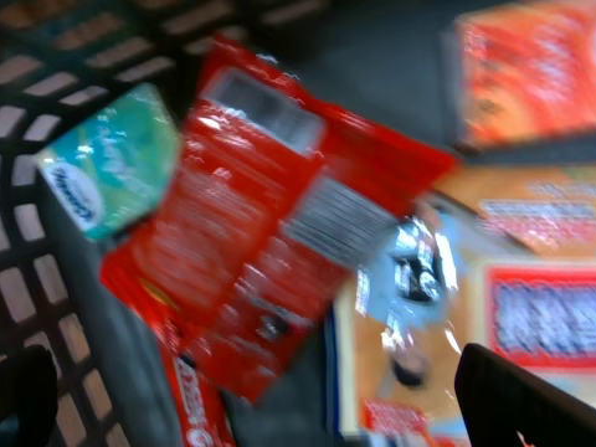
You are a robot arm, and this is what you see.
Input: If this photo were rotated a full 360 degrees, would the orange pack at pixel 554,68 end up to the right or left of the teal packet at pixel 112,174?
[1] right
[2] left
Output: [1] right
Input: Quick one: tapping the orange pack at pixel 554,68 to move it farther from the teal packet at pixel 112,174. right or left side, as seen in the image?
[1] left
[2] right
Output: [1] left
